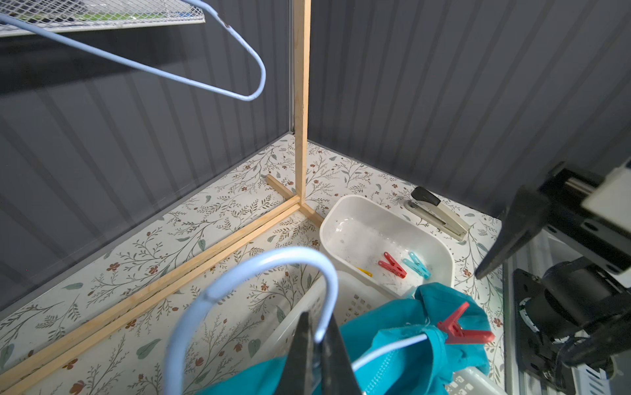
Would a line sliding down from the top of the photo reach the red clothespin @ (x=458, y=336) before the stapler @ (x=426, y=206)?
no

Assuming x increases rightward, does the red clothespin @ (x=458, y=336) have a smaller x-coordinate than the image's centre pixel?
no

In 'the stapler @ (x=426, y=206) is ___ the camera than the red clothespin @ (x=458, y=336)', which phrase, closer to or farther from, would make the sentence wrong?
closer to

